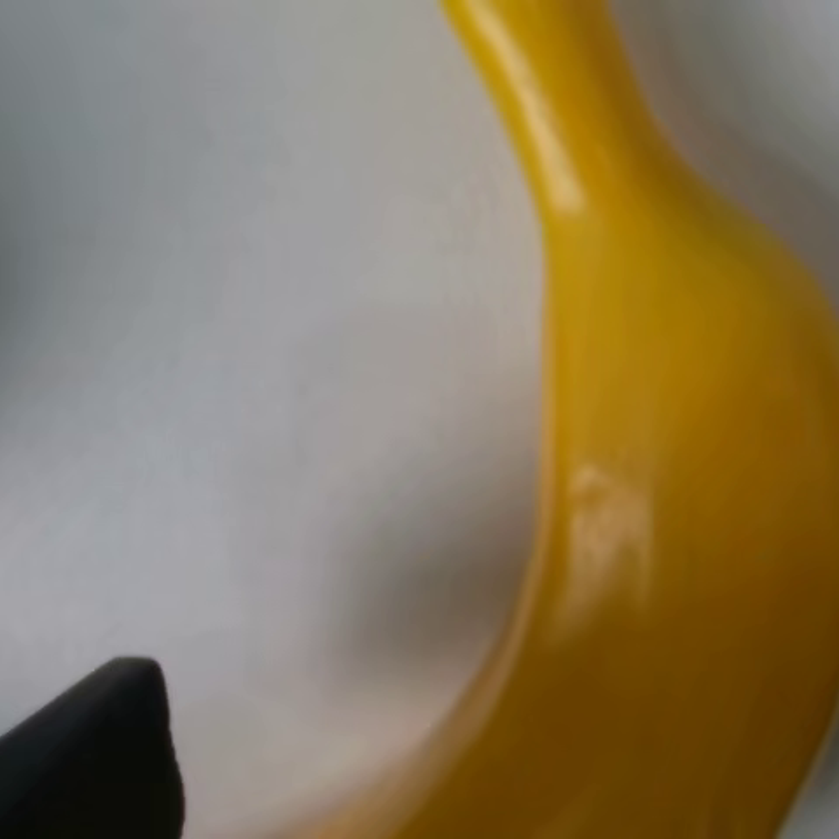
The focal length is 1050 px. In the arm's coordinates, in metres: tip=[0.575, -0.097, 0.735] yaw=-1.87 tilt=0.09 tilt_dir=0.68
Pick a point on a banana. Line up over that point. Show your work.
Banana: at (719, 525)
Going straight down, the gripper lands at: (579, 696)
Error right in the image: about 0.015 m
Error up in the image: about 0.021 m
Image right, in the arm's axes = (cos(yaw), sin(yaw)) = (cos(-1.87), sin(-1.87)) = (-0.295, -0.956)
Image up, in the arm's axes = (-sin(yaw), cos(yaw)) = (0.956, -0.295)
Move = error right * image right + error up * image up = 0.015 * (-0.295, -0.956) + 0.021 * (0.956, -0.295) = (0.016, -0.021) m
Target = tip + move = (0.575, -0.097) + (0.016, -0.021) = (0.591, -0.118) m
Distance to move = sqrt(0.016^2 + (-0.021)^2) = 0.026 m
Lined up before moving (within 0.02 m)? 0.026 >= 0.02, so no
